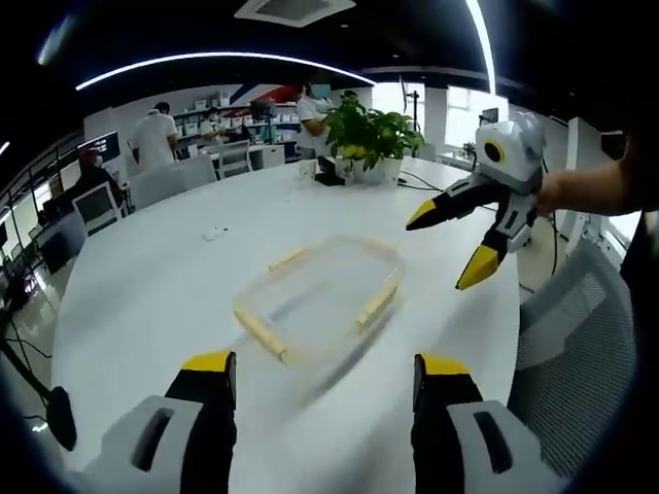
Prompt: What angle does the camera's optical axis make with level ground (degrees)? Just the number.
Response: 31

